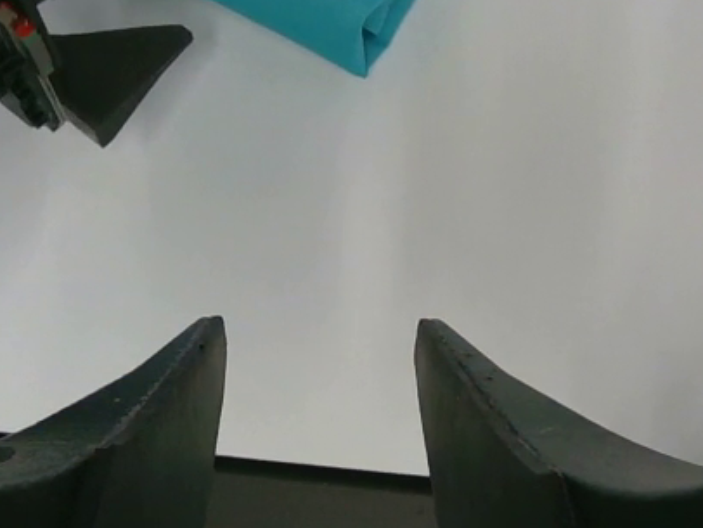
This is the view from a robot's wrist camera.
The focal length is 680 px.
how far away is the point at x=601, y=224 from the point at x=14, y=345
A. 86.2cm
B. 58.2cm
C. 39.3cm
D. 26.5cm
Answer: C. 39.3cm
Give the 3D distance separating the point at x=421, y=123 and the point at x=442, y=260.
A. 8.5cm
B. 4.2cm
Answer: A. 8.5cm
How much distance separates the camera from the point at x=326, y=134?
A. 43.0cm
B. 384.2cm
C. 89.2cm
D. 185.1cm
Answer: A. 43.0cm
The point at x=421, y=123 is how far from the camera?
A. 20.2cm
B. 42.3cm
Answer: B. 42.3cm
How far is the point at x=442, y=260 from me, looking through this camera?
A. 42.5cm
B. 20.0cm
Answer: A. 42.5cm
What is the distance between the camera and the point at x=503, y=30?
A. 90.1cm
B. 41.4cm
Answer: B. 41.4cm
